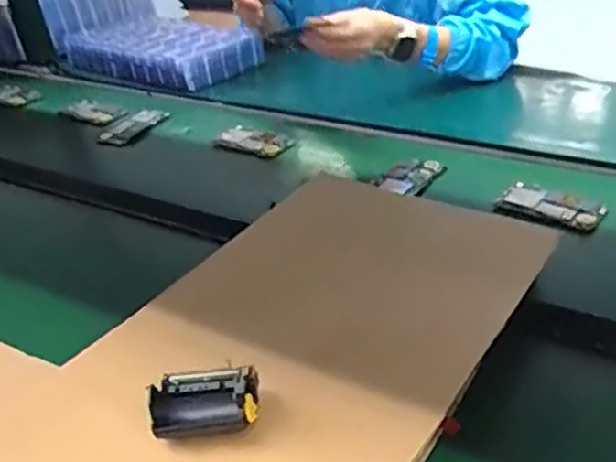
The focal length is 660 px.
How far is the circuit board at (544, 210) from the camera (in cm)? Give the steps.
Opposite edges: (500, 195), (602, 221)
Actual span ≈ 12.6 cm
Span in pixels = sqrt((602 - 500)^2 + (221 - 195)^2) = 105 px
Distance from the camera = focal length * actual span / span in pixels = 660 * 12.6 / 105 = 79.2 cm
